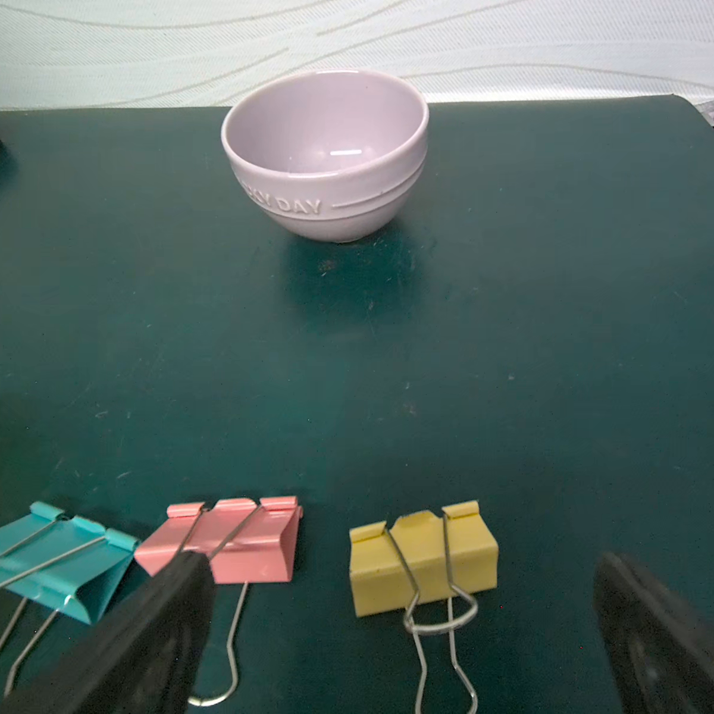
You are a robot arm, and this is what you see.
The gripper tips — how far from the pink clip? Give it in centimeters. ~6.7 cm
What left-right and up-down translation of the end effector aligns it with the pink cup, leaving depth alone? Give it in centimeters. left by 4.9 cm, then up by 8.6 cm
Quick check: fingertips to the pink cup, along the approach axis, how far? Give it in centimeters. ~24.3 cm
